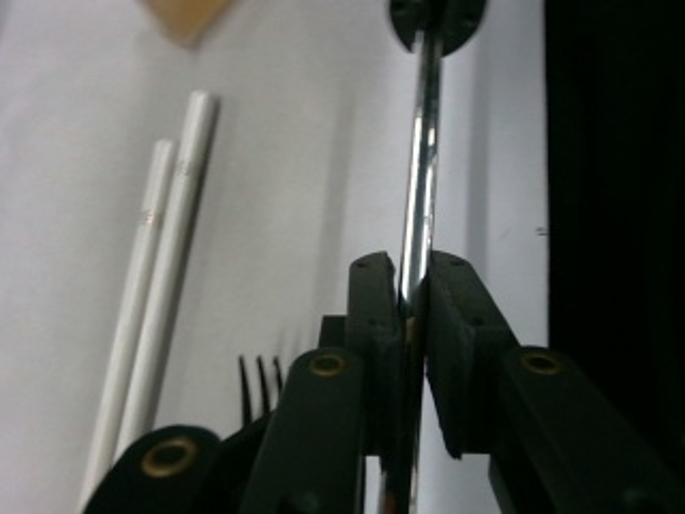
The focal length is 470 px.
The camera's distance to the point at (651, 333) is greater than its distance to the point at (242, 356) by 24 mm.
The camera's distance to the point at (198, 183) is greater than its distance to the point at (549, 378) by 110 mm.
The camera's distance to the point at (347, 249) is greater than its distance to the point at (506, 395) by 94 mm.
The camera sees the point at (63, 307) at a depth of 170 mm.
